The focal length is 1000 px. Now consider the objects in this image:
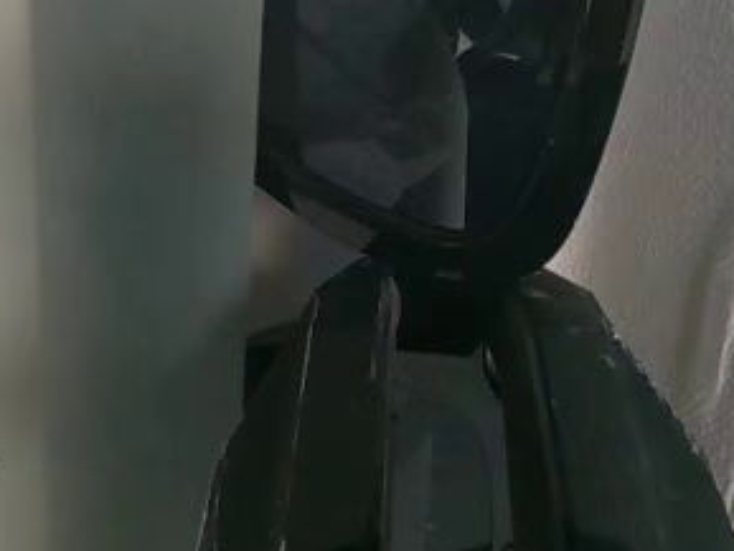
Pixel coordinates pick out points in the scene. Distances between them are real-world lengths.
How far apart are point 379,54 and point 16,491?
80 mm

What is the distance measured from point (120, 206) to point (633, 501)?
0.200 ft

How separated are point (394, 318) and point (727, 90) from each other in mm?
56

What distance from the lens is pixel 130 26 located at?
0.101 meters

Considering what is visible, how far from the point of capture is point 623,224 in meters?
0.150

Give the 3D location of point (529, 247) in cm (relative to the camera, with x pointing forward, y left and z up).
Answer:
(11.3, -1.8, 0.3)

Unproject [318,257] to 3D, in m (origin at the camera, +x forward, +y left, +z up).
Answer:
(0.139, 0.007, 0.003)

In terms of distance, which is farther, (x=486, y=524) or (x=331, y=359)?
(x=486, y=524)

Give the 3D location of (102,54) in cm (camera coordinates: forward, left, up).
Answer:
(10.2, 2.8, 2.3)

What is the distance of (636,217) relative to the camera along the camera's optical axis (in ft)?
0.484

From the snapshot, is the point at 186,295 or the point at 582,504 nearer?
the point at 582,504

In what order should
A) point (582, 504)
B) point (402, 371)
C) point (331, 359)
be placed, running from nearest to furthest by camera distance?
point (582, 504), point (331, 359), point (402, 371)

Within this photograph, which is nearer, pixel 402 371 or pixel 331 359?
pixel 331 359

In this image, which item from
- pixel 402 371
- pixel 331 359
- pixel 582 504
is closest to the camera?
pixel 582 504

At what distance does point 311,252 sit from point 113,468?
0.039 m

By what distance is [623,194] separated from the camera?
0.149 metres

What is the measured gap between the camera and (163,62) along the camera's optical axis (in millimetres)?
102

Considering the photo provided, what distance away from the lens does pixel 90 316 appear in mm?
117

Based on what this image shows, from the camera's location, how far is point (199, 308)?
0.379ft

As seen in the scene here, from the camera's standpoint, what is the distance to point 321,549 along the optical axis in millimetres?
80

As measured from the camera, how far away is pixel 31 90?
0.394 ft

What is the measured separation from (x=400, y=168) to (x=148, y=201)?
0.029 m

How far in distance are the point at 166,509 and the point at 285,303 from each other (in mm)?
33
